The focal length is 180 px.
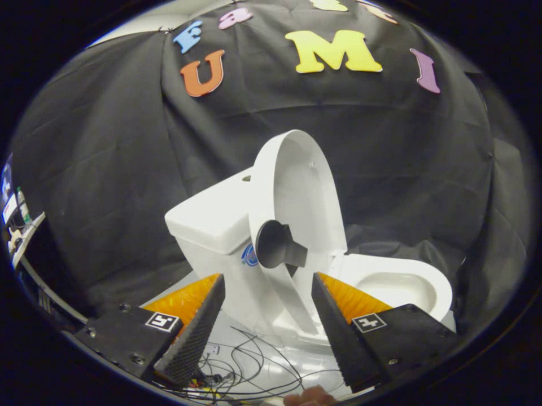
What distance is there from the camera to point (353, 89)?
60.7cm

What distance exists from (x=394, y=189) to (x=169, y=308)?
105.6cm

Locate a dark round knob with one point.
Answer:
(275, 243)

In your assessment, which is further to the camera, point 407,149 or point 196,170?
point 196,170

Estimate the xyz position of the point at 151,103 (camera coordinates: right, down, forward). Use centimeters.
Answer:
(-73.8, -70.7, 75.5)

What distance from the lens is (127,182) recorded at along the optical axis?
0.79 m

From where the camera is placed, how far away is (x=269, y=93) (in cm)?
75.7

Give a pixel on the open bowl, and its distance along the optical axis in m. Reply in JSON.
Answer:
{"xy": [402, 285], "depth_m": 0.376}

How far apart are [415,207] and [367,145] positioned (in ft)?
1.69

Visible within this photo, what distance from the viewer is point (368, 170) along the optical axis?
83.0 cm

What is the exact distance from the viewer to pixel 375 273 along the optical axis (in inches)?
15.92

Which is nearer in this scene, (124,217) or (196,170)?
(124,217)

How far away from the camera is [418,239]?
2.932 feet

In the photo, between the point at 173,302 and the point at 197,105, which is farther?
the point at 197,105

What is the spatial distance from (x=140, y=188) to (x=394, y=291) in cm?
131.0

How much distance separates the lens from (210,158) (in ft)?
3.49

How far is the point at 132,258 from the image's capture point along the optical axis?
0.86 metres

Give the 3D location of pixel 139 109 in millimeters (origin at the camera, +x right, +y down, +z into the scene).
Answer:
(-773, -637, 697)

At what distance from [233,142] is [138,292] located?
4.407 feet
